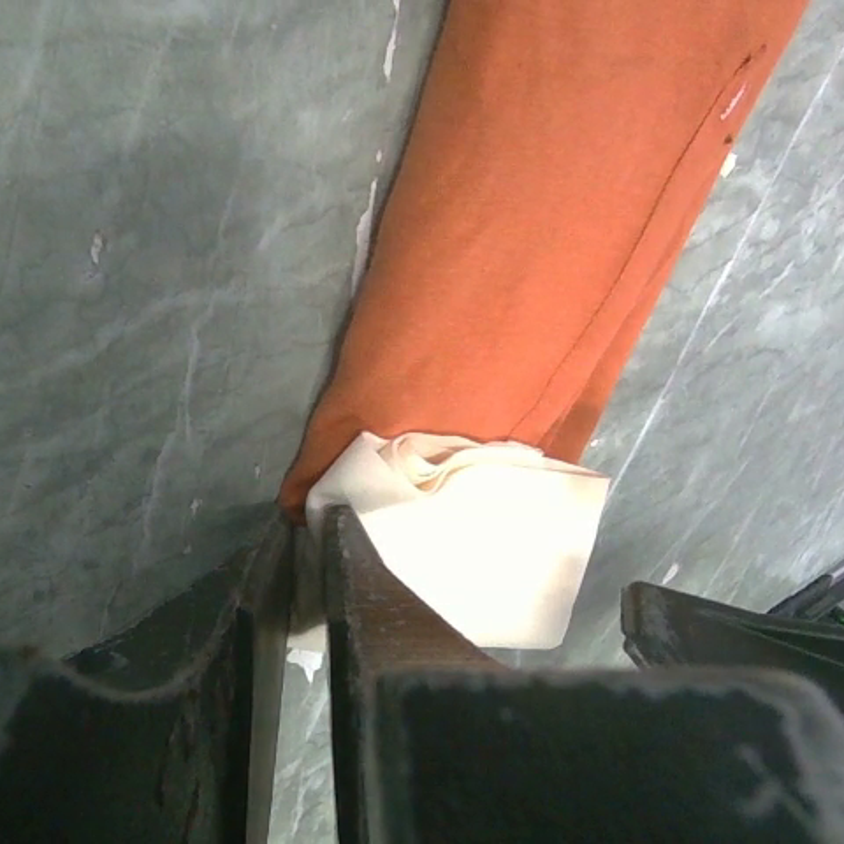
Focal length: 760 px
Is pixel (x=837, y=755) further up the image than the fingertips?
no
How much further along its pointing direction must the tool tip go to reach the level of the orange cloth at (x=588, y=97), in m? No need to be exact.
around 0.05m
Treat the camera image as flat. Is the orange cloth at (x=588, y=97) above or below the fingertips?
above
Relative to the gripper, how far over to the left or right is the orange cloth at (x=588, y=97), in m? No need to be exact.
0.05m to the right
